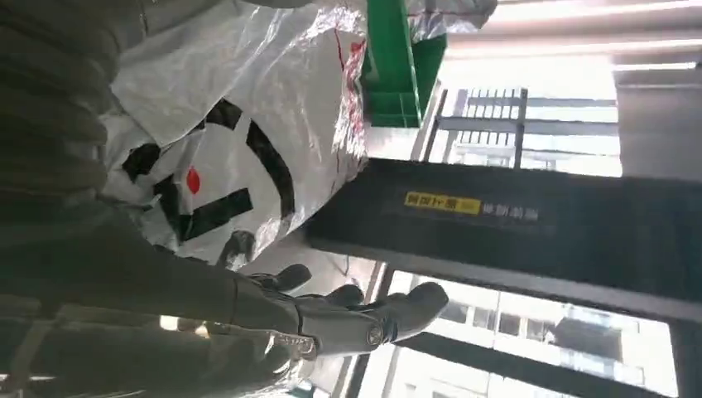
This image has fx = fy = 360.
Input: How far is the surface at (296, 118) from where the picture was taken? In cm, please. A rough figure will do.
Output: 31 centimeters
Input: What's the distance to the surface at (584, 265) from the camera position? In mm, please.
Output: 355 millimeters
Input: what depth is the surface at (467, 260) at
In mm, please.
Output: 388 millimeters
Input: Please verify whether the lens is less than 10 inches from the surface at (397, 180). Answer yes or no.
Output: No
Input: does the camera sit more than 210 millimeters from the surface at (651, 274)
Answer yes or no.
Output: Yes
